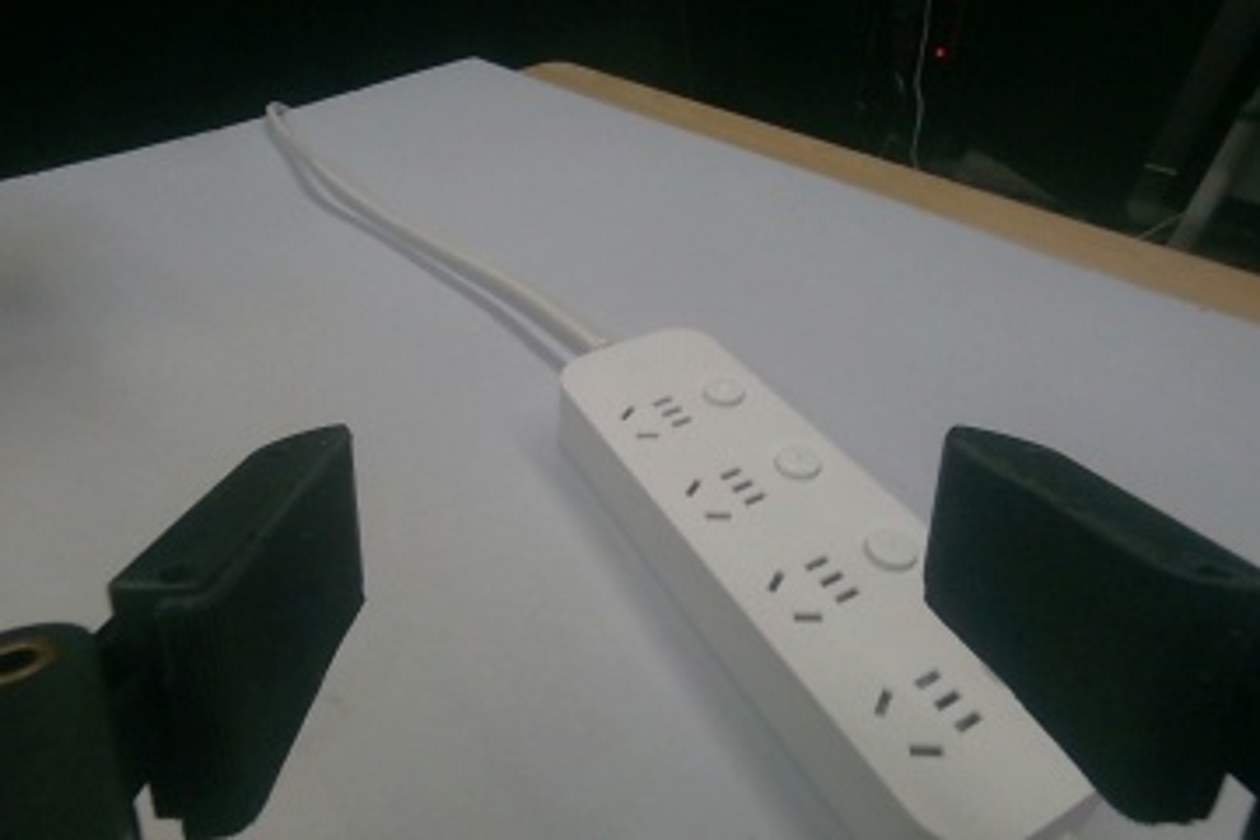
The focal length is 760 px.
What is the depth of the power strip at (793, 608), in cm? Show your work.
True size ≈ 7.2 cm
Edges: (725, 659), (917, 518)
Size in the image = √((917 − 725)² + (659 − 518)²) = 238 px
Distance from the camera = focal length × true size ÷ size in the image = 760 × 7.2 ÷ 238 = 23.0 cm
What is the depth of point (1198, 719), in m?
0.065
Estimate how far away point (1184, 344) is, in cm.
35.0
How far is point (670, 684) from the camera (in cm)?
22.6
